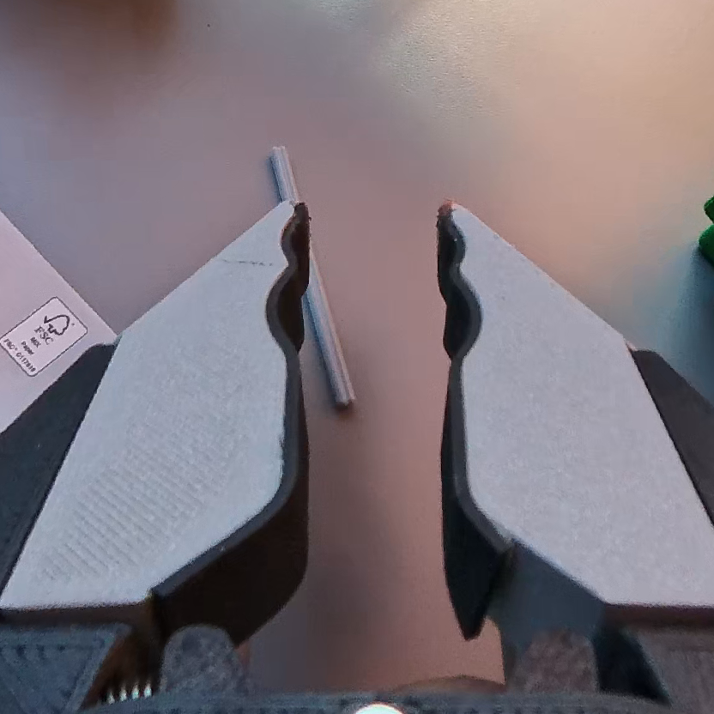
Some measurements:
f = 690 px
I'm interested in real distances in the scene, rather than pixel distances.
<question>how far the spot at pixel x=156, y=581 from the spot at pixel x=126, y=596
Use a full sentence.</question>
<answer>As the crow flies, the spot at pixel x=156, y=581 to the spot at pixel x=126, y=596 is 3 mm.</answer>
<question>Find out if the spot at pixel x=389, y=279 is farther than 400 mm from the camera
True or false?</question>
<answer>False</answer>
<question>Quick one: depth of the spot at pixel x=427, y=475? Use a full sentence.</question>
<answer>The spot at pixel x=427, y=475 sits 167 mm from the camera.</answer>
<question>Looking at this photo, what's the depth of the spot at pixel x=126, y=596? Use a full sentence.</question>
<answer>The depth at the spot at pixel x=126, y=596 is 67 mm.</answer>
